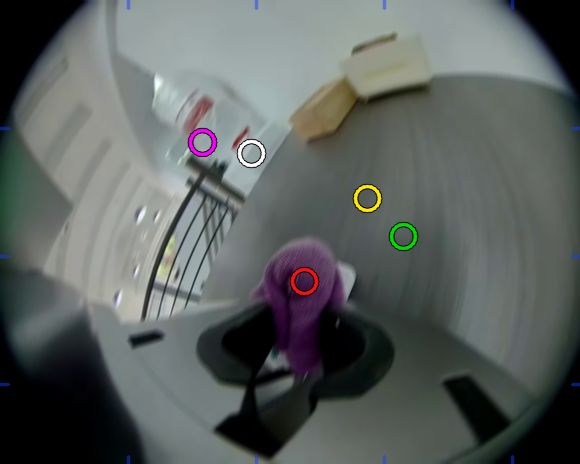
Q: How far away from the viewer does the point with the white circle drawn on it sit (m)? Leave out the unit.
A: 0.481
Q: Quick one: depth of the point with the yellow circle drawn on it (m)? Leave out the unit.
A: 0.157
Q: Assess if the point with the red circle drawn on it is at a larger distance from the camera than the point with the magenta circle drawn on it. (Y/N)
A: N
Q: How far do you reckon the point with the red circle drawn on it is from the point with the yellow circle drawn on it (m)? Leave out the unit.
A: 0.135
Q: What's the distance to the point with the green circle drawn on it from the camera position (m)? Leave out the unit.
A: 0.111
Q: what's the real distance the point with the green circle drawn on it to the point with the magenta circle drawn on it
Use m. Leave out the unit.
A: 0.704
